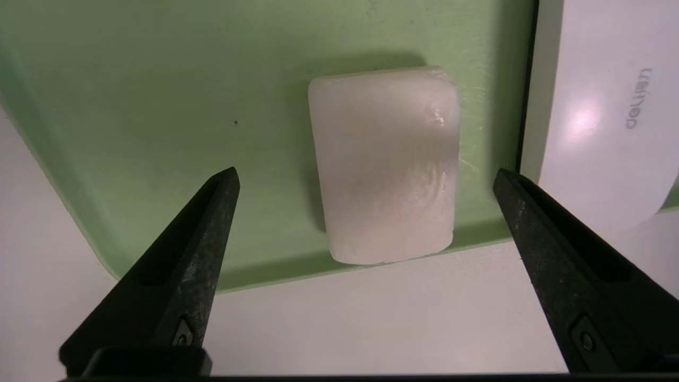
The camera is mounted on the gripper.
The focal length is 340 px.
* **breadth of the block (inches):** 2.3
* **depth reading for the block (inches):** 5.6
